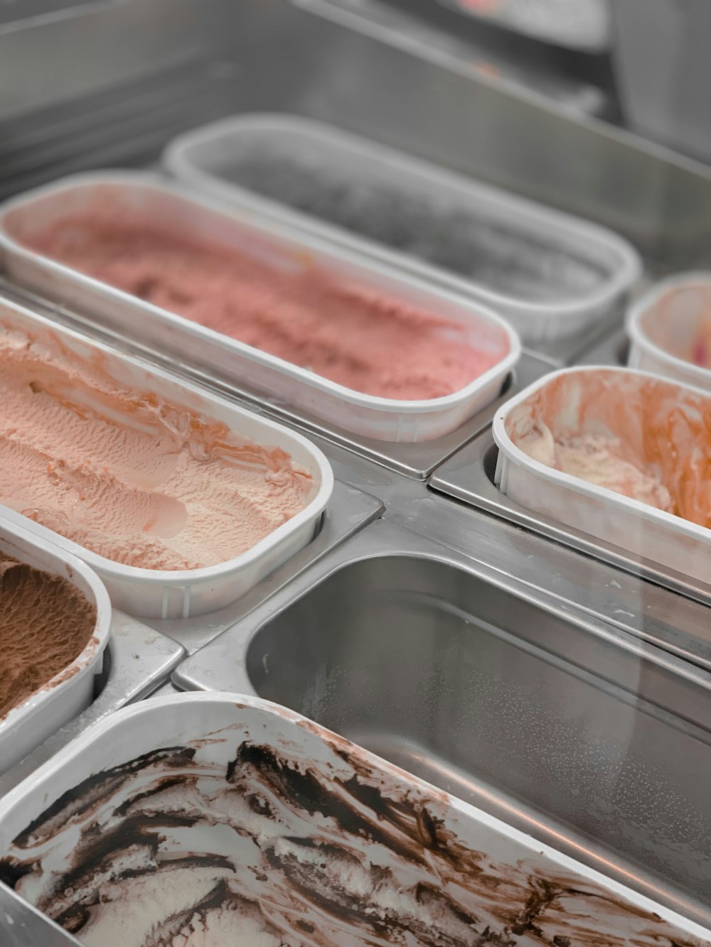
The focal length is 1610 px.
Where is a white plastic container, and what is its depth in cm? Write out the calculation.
Location: (432, 185)
Edge pixels: (190, 133), (626, 292)
Span in the image = sqrt((626 - 190)^2 + (292 - 133)^2) = 464 px
Real span ≈ 30.0 cm
Distance from the camera = focal length * real span / span in the image = 1610 * 30.0 / 464 = 104.1 cm
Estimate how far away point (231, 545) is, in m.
0.772
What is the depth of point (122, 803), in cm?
69.5
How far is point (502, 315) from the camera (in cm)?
93.8
